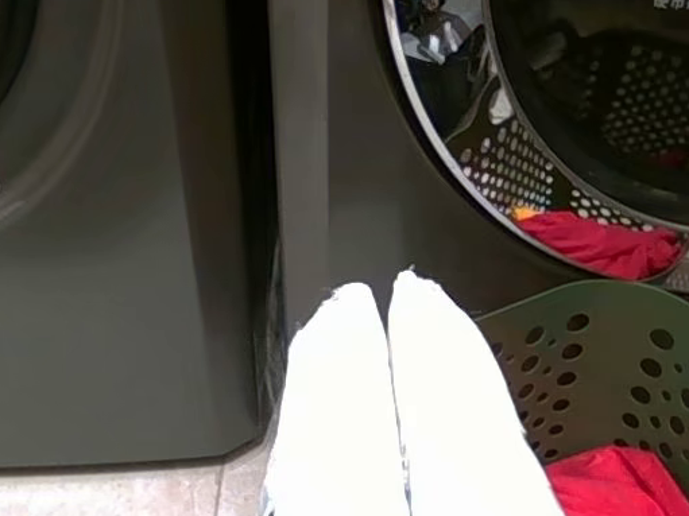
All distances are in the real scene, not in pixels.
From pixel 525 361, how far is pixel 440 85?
9.24 inches

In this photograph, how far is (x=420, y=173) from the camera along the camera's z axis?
2.115 feet

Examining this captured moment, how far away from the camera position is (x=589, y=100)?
61.1cm

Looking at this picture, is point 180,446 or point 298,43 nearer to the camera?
point 298,43

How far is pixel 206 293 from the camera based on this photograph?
2.474 ft

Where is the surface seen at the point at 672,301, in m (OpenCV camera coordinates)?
(0.248, 0.034, 0.670)

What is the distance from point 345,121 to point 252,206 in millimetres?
153

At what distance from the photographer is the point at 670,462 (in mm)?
710

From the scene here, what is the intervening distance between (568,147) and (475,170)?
0.07 meters

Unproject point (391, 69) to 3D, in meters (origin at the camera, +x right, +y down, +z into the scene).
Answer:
(0.031, -0.124, 0.593)

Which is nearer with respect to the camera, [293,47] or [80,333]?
[293,47]

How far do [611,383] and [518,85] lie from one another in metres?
0.28

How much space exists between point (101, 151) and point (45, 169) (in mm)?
53

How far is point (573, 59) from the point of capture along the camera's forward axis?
0.59 metres

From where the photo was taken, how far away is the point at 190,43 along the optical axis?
623 millimetres

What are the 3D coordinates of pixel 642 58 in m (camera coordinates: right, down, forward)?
(0.195, -0.130, 0.593)

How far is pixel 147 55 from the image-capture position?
2.030ft

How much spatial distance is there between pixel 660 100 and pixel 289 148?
26.1 centimetres

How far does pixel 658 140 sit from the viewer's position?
63.9 cm

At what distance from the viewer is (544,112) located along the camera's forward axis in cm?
60.9

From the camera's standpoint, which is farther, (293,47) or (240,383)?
(240,383)
